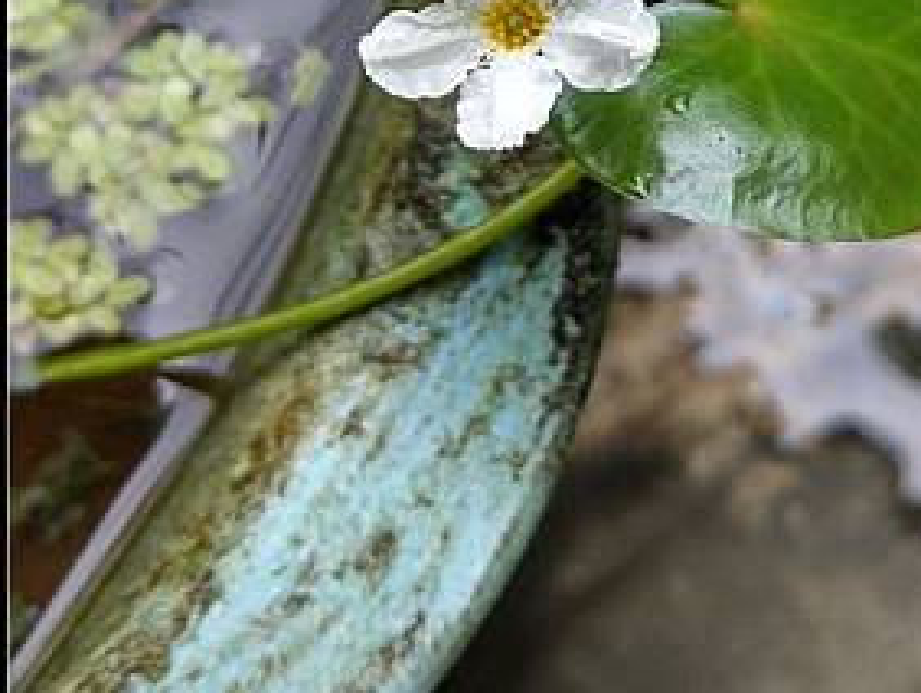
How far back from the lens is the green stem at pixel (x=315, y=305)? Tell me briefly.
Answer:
Looks like 6.8 inches.
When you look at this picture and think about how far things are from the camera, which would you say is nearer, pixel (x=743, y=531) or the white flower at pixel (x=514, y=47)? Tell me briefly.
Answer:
The white flower at pixel (x=514, y=47) is closer to the camera.
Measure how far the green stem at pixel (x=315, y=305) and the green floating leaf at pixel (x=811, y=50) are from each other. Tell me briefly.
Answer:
Just about 1.1 inches.
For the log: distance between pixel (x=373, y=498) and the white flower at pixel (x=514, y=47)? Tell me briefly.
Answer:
approx 1.1 inches
